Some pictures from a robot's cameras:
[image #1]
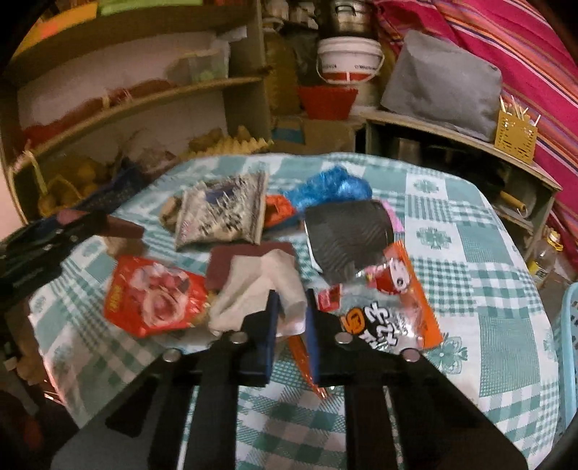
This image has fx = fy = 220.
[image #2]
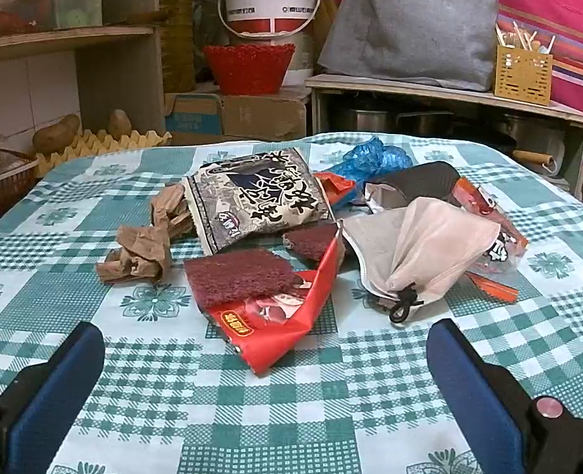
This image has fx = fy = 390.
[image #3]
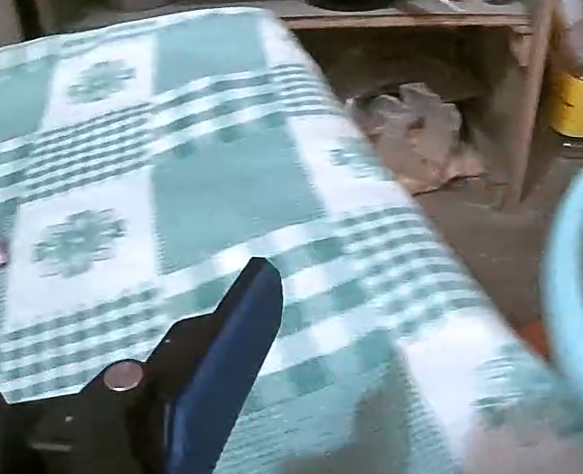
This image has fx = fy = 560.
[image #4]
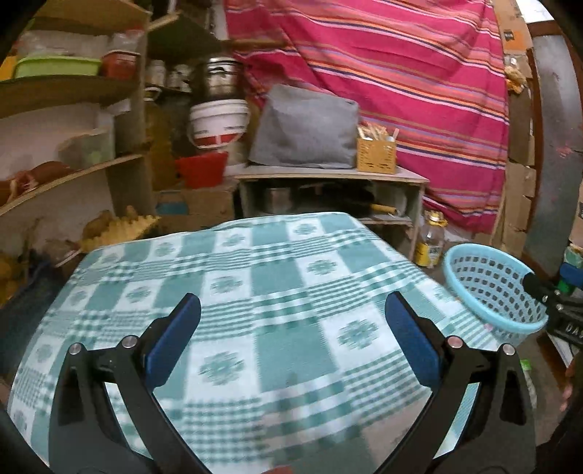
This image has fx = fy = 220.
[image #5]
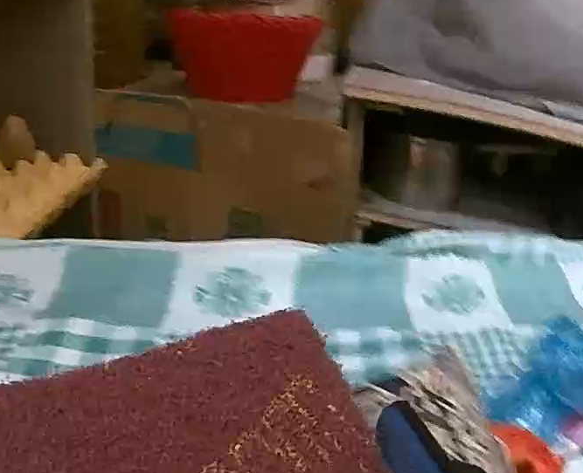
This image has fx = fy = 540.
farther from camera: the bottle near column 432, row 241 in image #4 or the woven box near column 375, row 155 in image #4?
Seen from the camera, of the bottle near column 432, row 241 in image #4 and the woven box near column 375, row 155 in image #4 the further one is the bottle.
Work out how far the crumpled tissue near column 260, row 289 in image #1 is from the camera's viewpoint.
The range from the camera to the crumpled tissue near column 260, row 289 in image #1 is 13.2 centimetres.
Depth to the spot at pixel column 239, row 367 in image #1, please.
The image puts the spot at pixel column 239, row 367 in image #1 at a depth of 6.4 centimetres.
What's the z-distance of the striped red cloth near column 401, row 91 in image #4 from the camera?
The range from the camera to the striped red cloth near column 401, row 91 in image #4 is 92.5 centimetres.
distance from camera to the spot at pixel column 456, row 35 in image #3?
The spot at pixel column 456, row 35 in image #3 is at a depth of 100.3 centimetres.
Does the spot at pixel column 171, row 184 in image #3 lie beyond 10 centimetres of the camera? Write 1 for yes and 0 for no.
1
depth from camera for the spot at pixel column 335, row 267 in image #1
The z-distance from the camera to the spot at pixel column 335, row 267 in image #1 is 17.3 centimetres.
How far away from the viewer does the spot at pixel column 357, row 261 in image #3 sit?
The z-distance from the camera to the spot at pixel column 357, row 261 in image #3 is 22.9 centimetres.
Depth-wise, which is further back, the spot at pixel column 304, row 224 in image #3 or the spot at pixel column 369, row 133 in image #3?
Depth comparison of the spot at pixel column 304, row 224 in image #3 and the spot at pixel column 369, row 133 in image #3: the farther is the spot at pixel column 369, row 133 in image #3.
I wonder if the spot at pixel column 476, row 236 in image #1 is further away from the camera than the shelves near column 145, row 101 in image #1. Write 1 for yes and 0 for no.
0
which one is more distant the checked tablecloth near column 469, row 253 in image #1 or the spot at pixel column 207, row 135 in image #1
Of the two, the checked tablecloth near column 469, row 253 in image #1 and the spot at pixel column 207, row 135 in image #1, the farther is the spot at pixel column 207, row 135 in image #1.
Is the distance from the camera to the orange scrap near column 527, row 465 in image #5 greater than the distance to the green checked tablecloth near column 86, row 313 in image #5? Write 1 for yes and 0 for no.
0
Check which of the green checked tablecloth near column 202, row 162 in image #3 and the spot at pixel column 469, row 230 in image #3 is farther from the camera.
From the camera's viewpoint, the farther of the green checked tablecloth near column 202, row 162 in image #3 and the spot at pixel column 469, row 230 in image #3 is the spot at pixel column 469, row 230 in image #3.
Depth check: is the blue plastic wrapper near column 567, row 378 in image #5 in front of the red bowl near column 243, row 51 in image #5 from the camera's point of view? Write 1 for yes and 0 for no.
1
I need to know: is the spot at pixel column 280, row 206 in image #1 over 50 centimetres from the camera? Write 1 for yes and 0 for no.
0
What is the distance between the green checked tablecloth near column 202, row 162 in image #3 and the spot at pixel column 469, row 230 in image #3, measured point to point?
Measured in 3D, the distance from the green checked tablecloth near column 202, row 162 in image #3 to the spot at pixel column 469, row 230 in image #3 is 70.8 centimetres.
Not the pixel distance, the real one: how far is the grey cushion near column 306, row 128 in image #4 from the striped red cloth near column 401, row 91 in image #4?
The straight-line distance between the grey cushion near column 306, row 128 in image #4 and the striped red cloth near column 401, row 91 in image #4 is 63.0 centimetres.
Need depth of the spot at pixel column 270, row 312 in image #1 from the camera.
The scene depth at the spot at pixel column 270, row 312 in image #1 is 9.8 centimetres.
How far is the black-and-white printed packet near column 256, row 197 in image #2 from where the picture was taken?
The distance from the camera to the black-and-white printed packet near column 256, row 197 in image #2 is 33.1 centimetres.
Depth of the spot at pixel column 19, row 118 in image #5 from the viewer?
The distance between the lens and the spot at pixel column 19, row 118 in image #5 is 63.2 centimetres.
